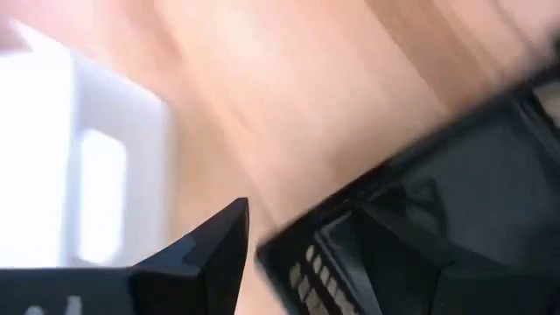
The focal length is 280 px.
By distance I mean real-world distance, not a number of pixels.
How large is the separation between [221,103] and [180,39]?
0.177ft

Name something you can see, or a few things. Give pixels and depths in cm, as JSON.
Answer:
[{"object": "half-hidden black basket", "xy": [437, 220], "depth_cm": 14.8}]

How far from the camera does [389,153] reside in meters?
0.160

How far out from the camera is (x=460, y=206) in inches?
5.78

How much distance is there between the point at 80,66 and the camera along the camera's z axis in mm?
119

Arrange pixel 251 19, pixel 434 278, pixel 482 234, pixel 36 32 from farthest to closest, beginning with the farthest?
pixel 36 32 → pixel 251 19 → pixel 482 234 → pixel 434 278

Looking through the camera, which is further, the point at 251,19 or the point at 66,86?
the point at 251,19

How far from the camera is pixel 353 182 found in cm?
16.0

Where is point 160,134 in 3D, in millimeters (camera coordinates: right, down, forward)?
(-79, -17, 189)

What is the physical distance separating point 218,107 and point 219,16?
0.059 m

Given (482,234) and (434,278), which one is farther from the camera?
(482,234)

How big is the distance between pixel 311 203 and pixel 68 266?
0.120m

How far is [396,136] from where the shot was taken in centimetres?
15.9

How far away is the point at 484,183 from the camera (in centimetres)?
14.6

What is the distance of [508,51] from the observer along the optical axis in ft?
0.480

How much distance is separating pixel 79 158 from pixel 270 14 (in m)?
0.132

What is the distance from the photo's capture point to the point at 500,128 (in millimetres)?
145

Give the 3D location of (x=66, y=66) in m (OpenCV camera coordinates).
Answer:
(-0.087, -0.038, 0.116)
